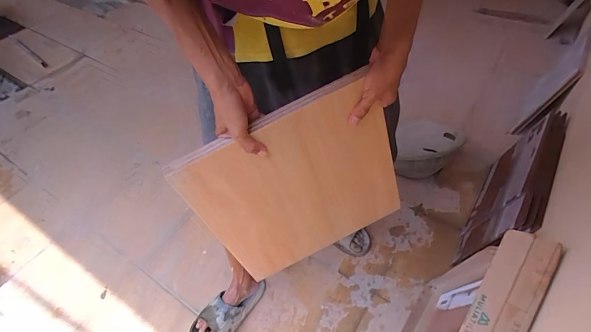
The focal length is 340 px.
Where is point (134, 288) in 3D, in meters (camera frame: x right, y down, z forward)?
(-0.607, 0.461, 1.281)

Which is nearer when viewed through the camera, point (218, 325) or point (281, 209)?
point (281, 209)

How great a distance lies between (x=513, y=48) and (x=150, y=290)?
7.531 ft

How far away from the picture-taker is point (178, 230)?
1424mm

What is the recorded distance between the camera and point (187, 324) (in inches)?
46.98

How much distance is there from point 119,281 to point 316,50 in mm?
1178

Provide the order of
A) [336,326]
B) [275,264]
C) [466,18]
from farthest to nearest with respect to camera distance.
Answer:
[466,18], [336,326], [275,264]

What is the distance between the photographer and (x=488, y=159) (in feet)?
5.217

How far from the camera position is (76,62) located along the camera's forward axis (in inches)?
89.05

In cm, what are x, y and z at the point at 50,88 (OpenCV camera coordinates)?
(-150.3, -47.9, 208.4)

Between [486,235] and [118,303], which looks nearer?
[486,235]

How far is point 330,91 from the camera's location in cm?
57.7

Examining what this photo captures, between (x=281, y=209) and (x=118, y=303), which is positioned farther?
(x=118, y=303)

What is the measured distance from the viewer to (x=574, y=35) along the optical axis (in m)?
2.042

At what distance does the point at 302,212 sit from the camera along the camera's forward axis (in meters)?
0.707

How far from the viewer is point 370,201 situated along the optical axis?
0.767 meters

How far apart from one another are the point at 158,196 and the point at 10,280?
2.042 feet

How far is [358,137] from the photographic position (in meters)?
0.649

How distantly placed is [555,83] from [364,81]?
52.30 inches

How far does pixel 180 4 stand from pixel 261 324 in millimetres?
1049

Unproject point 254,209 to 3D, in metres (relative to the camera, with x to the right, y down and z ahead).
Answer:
(-0.080, 0.087, 0.669)

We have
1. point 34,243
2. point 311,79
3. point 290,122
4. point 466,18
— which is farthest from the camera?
point 466,18

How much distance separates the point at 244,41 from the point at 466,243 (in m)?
1.090
